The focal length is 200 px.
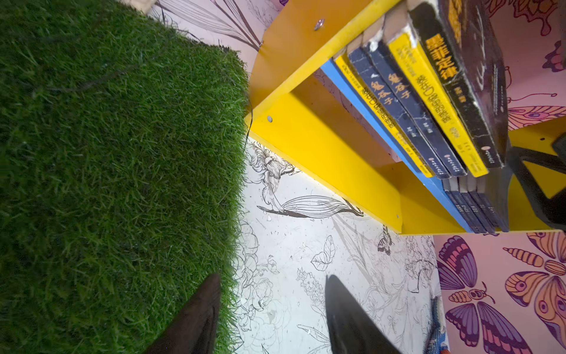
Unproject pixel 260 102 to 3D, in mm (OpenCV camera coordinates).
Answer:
(-13, -73, 221)

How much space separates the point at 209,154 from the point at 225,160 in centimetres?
1.6

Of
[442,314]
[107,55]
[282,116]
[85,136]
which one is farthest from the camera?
[442,314]

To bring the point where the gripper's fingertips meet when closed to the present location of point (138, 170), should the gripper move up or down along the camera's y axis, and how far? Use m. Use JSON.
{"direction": "up", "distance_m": 0.052}

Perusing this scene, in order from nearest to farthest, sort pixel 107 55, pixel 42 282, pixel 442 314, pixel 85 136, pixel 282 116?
pixel 42 282 → pixel 85 136 → pixel 107 55 → pixel 282 116 → pixel 442 314

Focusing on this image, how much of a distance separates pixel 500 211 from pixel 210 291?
48.0 cm

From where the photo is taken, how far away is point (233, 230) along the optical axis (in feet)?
0.618

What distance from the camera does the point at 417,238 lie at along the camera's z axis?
1.940 feet

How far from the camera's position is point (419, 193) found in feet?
1.681

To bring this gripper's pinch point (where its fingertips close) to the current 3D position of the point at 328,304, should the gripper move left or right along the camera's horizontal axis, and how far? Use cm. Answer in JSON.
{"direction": "right", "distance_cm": 2.7}

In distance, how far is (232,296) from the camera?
6.92 inches

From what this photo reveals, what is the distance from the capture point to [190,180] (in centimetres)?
17.8

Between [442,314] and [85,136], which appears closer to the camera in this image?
[85,136]

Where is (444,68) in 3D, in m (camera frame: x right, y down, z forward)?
(0.119, -0.067, 0.136)

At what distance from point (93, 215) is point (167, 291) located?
73 mm

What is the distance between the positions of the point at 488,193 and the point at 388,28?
0.322 m

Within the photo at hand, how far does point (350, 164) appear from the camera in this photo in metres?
0.414

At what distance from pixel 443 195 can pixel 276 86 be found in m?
0.309

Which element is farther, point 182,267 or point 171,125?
point 171,125

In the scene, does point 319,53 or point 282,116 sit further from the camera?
point 282,116

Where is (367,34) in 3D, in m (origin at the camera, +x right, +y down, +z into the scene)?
(0.067, -0.090, 0.137)

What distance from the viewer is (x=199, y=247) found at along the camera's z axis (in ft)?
0.555

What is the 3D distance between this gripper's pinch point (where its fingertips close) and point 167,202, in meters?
0.114

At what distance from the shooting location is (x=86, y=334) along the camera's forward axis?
0.121 meters

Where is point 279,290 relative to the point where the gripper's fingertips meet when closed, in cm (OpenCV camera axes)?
(1.0, 8.4, 14.9)

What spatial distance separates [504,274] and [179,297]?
2.861ft

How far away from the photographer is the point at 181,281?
15.6 cm
